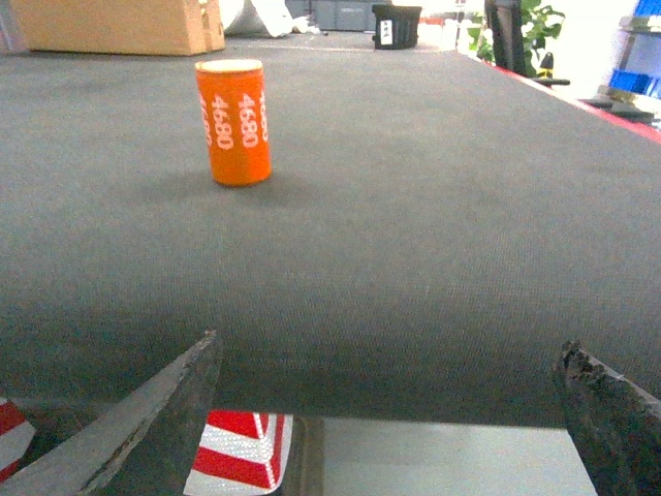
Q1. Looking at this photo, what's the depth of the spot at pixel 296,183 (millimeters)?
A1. 316

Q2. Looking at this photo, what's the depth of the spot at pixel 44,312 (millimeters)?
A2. 199

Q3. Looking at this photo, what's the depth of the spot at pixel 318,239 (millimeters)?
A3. 244

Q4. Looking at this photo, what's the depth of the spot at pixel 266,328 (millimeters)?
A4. 200

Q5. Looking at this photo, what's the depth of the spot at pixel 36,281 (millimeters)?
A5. 209

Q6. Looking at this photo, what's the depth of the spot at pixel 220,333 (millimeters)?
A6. 196

